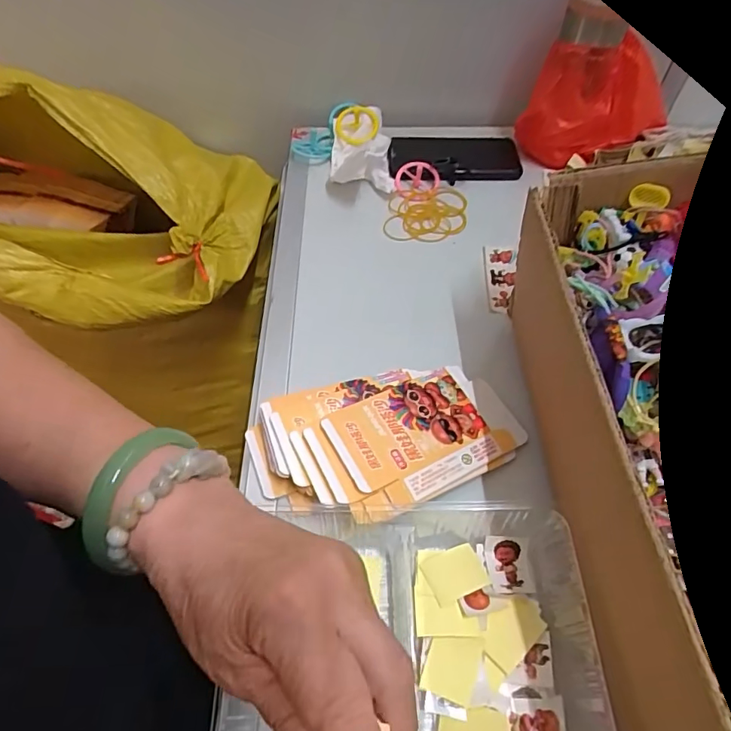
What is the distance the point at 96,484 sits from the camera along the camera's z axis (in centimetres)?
24.5

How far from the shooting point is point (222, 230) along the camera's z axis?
0.57 meters

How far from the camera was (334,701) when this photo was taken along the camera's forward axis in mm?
166

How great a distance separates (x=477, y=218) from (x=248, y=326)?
360 millimetres

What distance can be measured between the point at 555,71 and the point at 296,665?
585 mm

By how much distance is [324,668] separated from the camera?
6.66 inches

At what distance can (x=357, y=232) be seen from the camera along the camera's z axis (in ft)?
1.81

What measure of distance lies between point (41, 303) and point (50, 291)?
16mm

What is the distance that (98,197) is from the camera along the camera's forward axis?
708 millimetres

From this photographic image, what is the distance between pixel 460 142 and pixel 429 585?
1.677 ft

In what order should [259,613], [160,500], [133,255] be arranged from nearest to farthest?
[259,613] → [160,500] → [133,255]

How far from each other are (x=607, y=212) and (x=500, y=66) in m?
0.34

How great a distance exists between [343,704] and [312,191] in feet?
1.75

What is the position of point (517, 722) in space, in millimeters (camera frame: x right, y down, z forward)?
(88, 208, 290)

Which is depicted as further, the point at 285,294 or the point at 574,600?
the point at 285,294

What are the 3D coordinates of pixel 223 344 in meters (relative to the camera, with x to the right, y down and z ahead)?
(-0.214, -0.032, 0.748)

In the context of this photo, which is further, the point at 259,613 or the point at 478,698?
the point at 478,698

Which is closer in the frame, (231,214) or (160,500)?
(160,500)

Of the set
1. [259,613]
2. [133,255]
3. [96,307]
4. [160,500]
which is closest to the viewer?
[259,613]

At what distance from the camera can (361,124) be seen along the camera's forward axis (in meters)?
0.59

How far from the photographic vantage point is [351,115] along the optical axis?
58.8 centimetres

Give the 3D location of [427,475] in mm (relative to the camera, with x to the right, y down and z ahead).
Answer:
(44, 77, 350)

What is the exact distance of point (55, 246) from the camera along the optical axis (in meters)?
0.62
